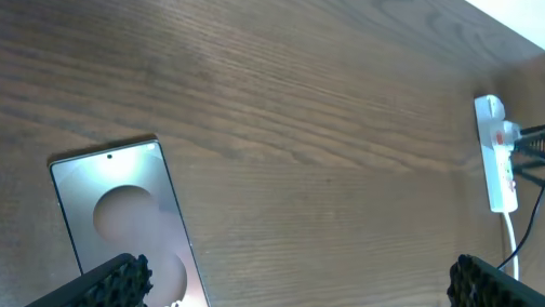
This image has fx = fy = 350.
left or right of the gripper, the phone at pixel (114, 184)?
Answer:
Left.
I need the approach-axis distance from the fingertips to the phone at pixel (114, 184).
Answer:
Approx. 14.9 cm.
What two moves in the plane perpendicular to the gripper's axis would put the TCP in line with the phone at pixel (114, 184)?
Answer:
Left 13.7 cm; down 6.4 cm.
